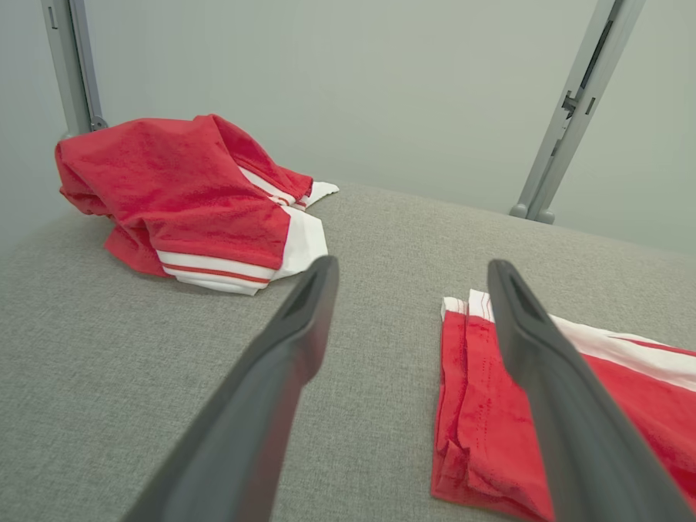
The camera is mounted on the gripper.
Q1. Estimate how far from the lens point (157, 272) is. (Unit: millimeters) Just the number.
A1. 296

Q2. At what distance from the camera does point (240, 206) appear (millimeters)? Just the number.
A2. 282

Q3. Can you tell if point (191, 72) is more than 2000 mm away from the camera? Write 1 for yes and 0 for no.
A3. 0

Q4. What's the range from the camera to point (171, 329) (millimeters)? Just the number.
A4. 269

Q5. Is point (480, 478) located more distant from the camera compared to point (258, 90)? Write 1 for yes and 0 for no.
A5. 0

